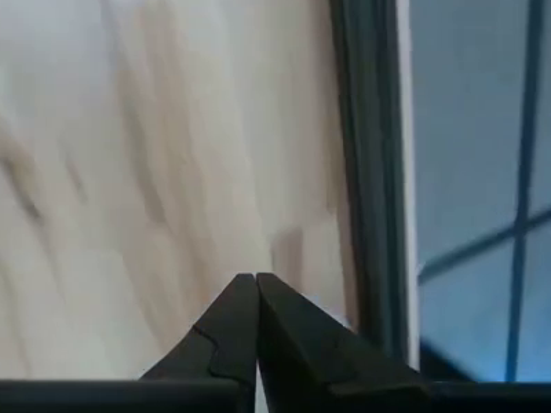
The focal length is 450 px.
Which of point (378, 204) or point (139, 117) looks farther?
point (378, 204)

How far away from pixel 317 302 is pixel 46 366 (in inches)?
5.59

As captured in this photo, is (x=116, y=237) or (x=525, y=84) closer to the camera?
(x=116, y=237)

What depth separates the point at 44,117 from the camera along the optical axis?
15.7 centimetres

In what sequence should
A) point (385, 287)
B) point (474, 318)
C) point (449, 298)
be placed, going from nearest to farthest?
1. point (385, 287)
2. point (449, 298)
3. point (474, 318)

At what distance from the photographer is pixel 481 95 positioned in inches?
59.08

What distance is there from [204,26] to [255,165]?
6.4cm

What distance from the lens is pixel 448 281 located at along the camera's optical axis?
1683 mm

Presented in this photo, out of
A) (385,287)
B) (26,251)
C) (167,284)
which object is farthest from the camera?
(385,287)

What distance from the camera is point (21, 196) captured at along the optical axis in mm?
159

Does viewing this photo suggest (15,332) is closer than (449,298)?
Yes

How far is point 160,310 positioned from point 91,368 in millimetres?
41

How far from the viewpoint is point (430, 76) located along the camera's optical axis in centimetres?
137.1

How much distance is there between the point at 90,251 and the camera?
0.587ft

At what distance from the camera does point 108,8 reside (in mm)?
159

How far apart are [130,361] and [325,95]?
0.512ft

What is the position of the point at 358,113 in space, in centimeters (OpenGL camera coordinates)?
(3.8, 4.4, -22.0)

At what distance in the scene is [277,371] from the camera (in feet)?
0.266

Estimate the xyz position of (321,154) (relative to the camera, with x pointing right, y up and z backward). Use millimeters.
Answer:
(22, 25, -225)

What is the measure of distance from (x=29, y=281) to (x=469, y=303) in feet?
6.031

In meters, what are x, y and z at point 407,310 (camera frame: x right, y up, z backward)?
(0.073, -0.059, -0.264)

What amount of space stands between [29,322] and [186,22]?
0.456ft

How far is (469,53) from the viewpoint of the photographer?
1421mm
